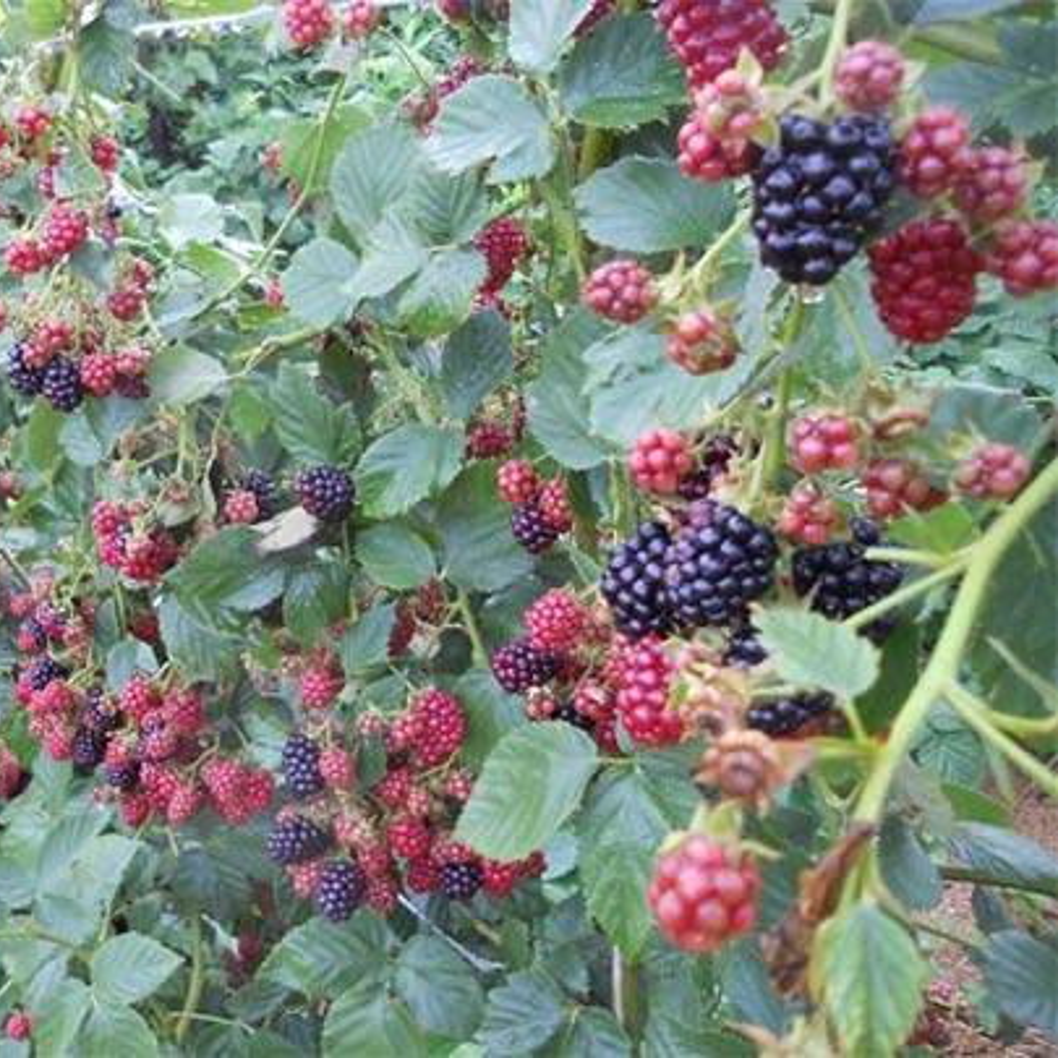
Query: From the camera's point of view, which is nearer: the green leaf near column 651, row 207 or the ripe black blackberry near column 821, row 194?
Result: The ripe black blackberry.
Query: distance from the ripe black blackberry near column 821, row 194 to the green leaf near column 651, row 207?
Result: 0.133 m.
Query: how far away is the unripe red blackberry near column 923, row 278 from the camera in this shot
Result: 0.397 m.
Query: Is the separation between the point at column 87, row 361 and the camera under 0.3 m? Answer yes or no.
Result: No.
